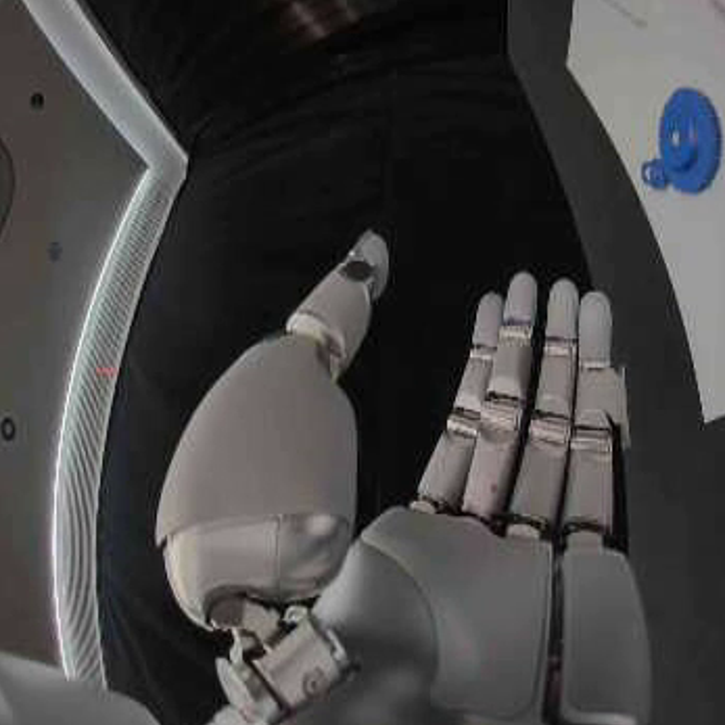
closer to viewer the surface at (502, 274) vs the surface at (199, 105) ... surface at (502, 274)
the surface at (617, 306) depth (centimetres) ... 23.2
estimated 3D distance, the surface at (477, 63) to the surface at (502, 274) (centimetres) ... 85.3
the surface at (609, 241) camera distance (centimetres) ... 23.2
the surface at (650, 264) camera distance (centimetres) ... 16.2
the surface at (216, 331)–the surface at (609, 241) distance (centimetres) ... 111.8
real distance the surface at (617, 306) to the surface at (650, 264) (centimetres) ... 7.8
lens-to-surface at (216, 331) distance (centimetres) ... 99.5
